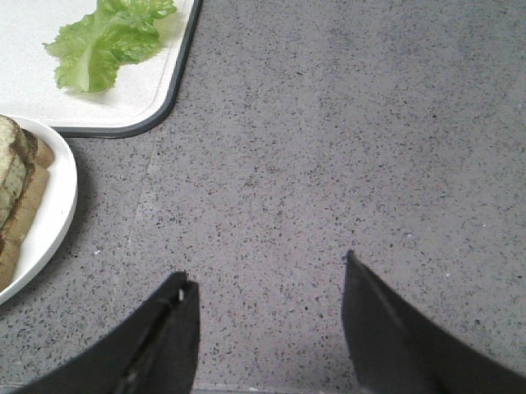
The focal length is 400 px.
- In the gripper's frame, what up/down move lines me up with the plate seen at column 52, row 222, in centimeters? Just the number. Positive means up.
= -5.8
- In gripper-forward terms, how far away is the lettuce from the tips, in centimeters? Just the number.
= 32.6
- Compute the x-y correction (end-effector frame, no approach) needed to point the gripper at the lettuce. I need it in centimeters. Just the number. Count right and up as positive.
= (-14.6, 6.9)
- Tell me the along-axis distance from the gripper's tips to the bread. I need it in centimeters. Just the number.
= 20.1
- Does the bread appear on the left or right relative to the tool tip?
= left
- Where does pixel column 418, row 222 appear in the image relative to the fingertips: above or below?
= above
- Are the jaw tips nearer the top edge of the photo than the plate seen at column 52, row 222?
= no
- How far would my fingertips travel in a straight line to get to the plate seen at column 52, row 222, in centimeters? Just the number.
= 24.2
